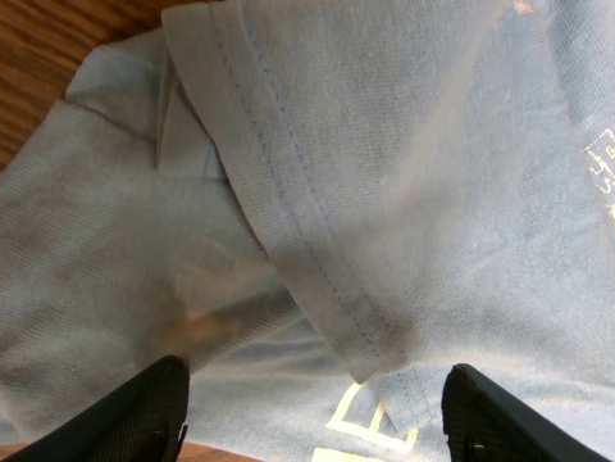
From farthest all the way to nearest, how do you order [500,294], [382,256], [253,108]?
[500,294], [382,256], [253,108]

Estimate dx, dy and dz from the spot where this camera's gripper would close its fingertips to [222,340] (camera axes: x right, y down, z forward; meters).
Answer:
(-0.025, -0.004, 0.019)

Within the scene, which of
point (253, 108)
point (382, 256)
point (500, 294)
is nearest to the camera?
point (253, 108)

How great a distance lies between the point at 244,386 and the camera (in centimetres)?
13.1

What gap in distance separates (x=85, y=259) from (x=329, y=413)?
0.303 feet

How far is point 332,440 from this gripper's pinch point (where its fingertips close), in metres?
0.07

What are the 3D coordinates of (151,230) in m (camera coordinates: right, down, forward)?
(-0.040, 0.000, 0.108)

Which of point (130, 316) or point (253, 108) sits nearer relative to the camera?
point (253, 108)

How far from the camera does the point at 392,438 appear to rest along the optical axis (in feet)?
0.50

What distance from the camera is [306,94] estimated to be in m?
0.08

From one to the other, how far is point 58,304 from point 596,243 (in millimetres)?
158

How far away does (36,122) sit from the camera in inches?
3.95

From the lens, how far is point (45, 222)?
0.350 feet

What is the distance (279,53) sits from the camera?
0.08 metres

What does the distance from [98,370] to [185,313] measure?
0.098ft

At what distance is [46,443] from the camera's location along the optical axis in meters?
0.06

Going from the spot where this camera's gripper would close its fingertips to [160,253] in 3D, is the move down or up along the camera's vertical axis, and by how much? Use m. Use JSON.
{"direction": "up", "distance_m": 0.028}

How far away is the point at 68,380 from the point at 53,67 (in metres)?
0.08

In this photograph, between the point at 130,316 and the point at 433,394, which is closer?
the point at 130,316

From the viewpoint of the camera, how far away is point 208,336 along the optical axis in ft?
0.38

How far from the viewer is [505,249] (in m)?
0.12

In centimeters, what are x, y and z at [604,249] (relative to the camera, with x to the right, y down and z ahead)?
(9.4, 0.6, 12.8)

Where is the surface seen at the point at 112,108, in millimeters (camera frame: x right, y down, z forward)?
(-47, -29, 101)

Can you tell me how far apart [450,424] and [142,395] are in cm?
6.5

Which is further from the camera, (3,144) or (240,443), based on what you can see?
(240,443)

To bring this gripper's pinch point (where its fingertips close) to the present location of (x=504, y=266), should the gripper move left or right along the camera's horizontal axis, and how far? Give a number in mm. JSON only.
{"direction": "right", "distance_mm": 58}

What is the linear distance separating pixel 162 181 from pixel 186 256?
0.065ft
